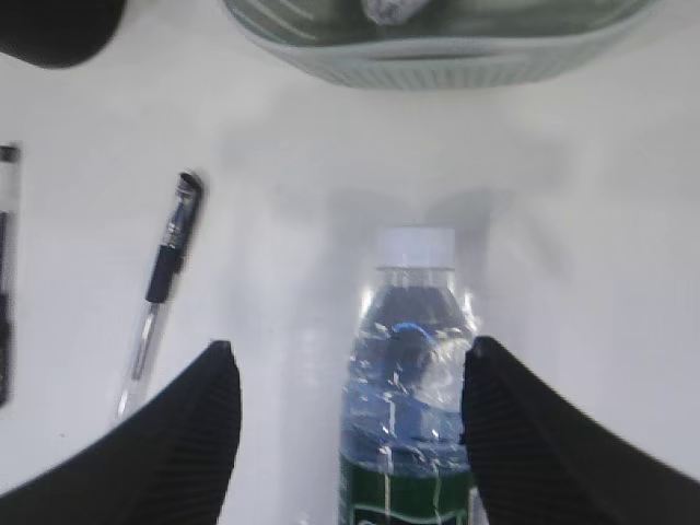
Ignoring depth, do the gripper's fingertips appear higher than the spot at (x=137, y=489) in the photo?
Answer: Yes.
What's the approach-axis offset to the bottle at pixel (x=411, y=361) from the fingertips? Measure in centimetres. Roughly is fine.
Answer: Approx. 7 cm.
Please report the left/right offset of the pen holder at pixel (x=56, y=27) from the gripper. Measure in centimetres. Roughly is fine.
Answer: Something like 14 cm to the left.
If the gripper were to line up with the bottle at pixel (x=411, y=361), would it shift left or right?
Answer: Right, no doubt.
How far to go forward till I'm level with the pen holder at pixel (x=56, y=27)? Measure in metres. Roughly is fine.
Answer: About 0.19 m, forward only.
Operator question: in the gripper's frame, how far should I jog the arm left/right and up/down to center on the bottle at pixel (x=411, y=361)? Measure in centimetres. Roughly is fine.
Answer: It's 3 cm to the right and 6 cm down in the gripper's frame.
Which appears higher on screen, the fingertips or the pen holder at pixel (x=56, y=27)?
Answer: In the image, the pen holder at pixel (x=56, y=27) appears higher than the fingertips.
